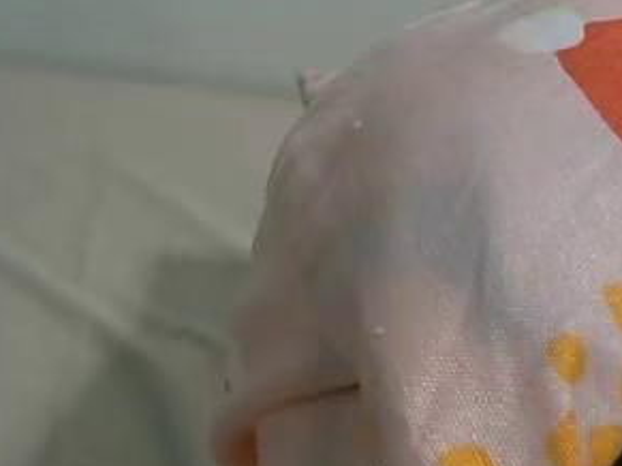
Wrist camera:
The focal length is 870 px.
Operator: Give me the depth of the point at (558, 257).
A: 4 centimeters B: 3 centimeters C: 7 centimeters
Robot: C
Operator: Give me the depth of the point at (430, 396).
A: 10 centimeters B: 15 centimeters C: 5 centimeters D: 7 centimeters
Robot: D
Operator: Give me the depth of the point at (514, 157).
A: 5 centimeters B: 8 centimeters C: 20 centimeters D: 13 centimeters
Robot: B
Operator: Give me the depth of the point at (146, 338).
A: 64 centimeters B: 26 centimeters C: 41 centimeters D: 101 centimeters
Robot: A
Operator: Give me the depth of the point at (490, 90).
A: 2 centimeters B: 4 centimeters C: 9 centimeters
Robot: C
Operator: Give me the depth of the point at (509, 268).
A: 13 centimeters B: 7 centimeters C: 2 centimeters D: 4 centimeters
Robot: B
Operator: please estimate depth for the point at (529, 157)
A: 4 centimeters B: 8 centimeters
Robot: B
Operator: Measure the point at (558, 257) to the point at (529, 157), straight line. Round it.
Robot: 1 centimeter
